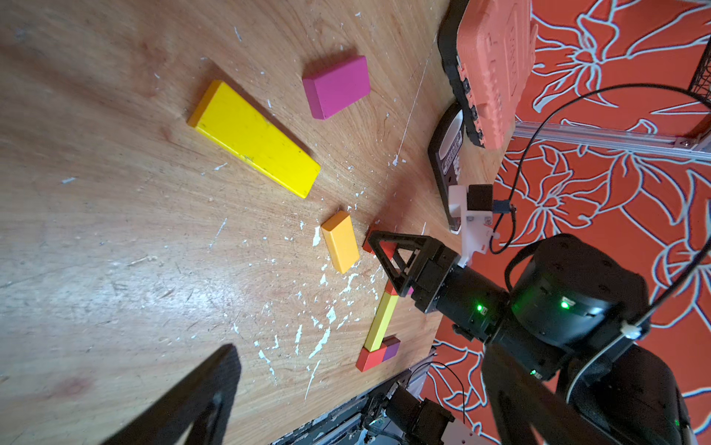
### Range to the surface at (333, 286)? Report lengths in inches. A rough figure will do. Digits only.
11

### How far from the magenta block near (336, 86) is the surface at (611, 16)? Report lengths in inches. A rough figure will do. Digits only.
22

### If you measured straight from the loose yellow block near (254, 139) to the surface at (333, 286) with a ruler, what would you get? Report lengths in inches. A rough figure will do. Digits only.
7

### Depth comparison between the surface at (611, 16) and the loose yellow block near (254, 139): which is farther?
surface at (611, 16)

